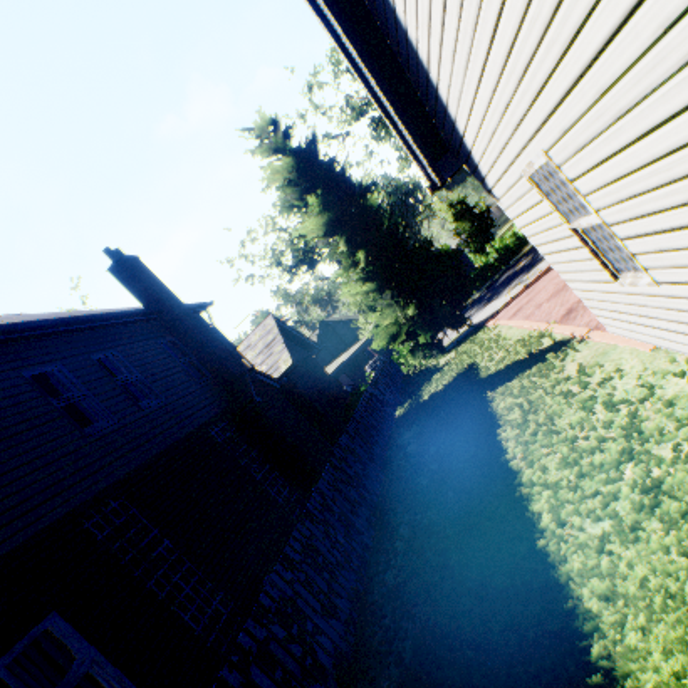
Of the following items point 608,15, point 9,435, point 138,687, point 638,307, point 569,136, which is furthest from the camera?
point 9,435

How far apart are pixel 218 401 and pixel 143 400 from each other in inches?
95.0

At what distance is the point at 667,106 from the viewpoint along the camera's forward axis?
2704mm

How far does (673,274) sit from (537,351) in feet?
20.4

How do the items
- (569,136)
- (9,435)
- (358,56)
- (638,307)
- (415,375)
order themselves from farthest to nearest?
(415,375), (9,435), (358,56), (638,307), (569,136)

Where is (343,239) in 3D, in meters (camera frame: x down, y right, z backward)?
(-4.70, 0.09, -25.21)

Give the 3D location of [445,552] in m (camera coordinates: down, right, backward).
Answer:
(2.22, 1.09, -5.46)

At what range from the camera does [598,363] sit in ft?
21.6

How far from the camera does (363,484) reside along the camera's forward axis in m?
9.72

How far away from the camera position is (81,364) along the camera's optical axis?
11.6 metres

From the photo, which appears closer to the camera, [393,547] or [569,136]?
[569,136]

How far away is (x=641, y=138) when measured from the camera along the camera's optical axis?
3.12 metres

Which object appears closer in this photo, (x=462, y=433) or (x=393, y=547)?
(x=393, y=547)

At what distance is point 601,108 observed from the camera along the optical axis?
328 centimetres

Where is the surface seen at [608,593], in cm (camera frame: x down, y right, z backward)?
(160, 170, -320)

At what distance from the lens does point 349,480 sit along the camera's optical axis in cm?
940

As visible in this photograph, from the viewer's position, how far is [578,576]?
350 centimetres

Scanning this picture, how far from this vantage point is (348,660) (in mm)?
5500

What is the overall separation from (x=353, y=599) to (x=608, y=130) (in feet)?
18.7

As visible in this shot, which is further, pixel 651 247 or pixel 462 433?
pixel 462 433

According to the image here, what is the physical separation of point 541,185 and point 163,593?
26.3 ft

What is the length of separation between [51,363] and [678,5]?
1131 cm

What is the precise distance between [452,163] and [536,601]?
19.6 ft
